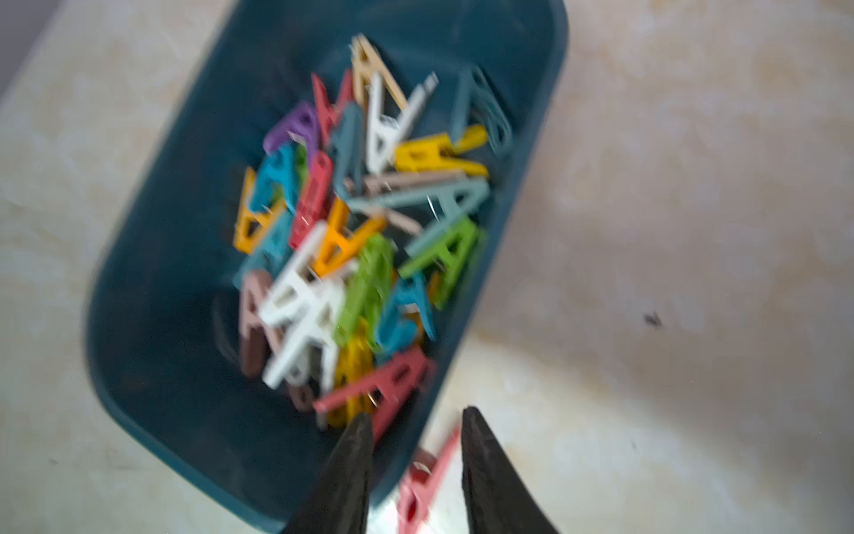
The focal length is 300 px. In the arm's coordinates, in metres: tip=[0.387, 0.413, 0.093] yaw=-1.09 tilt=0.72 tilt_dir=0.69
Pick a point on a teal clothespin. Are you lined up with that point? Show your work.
Teal clothespin: at (476, 95)
Spot straight below the gripper: (426, 423)
Error right in the picture ≈ 0.023 m
Error up in the picture ≈ 0.164 m
Picture right, in the arm's axes = (cos(yaw), sin(yaw)) = (cos(-1.09), sin(-1.09)) = (0.462, -0.887)
Picture up, in the arm's axes = (-sin(yaw), cos(yaw)) = (0.887, 0.462)
Move = error right · picture right + error up · picture up = 0.023 · (0.462, -0.887) + 0.164 · (0.887, 0.462) = (0.156, 0.055) m
Goal = tip + move = (0.387, 0.413) + (0.156, 0.055) = (0.543, 0.468) m
Distance to move = √(0.156² + 0.055²) = 0.165 m
Lined up (within 0.02 m)? 0.165 ≥ 0.02, so no
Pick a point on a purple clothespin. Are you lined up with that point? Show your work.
Purple clothespin: at (298, 128)
Spot straight below the gripper: (426, 423)
Error right in the picture ≈ -0.088 m
Error up in the picture ≈ 0.146 m
Picture right, in the arm's axes = (cos(yaw), sin(yaw)) = (cos(-1.09), sin(-1.09)) = (0.462, -0.887)
Picture up, in the arm's axes = (-sin(yaw), cos(yaw)) = (0.887, 0.462)
Move = error right · picture right + error up · picture up = -0.088 · (0.462, -0.887) + 0.146 · (0.887, 0.462) = (0.089, 0.146) m
Goal = tip + move = (0.387, 0.413) + (0.089, 0.146) = (0.476, 0.559) m
Distance to move = √(0.089² + 0.146²) = 0.171 m
Lined up (within 0.02 m)? 0.171 ≥ 0.02, so no
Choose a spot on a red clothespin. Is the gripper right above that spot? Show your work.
Red clothespin: at (396, 379)
Spot straight below the gripper: (426, 423)
Error right in the picture ≈ -0.020 m
Error up in the picture ≈ 0.008 m
Picture right, in the arm's axes = (cos(yaw), sin(yaw)) = (cos(-1.09), sin(-1.09)) = (0.462, -0.887)
Picture up, in the arm's axes = (-sin(yaw), cos(yaw)) = (0.887, 0.462)
Move = error right · picture right + error up · picture up = -0.020 · (0.462, -0.887) + 0.008 · (0.887, 0.462) = (-0.002, 0.021) m
Goal = tip + move = (0.387, 0.413) + (-0.002, 0.021) = (0.385, 0.434) m
Distance to move = √((-0.002)² + 0.021²) = 0.021 m
Lined up (within 0.02 m)? 0.021 ≥ 0.02, so no
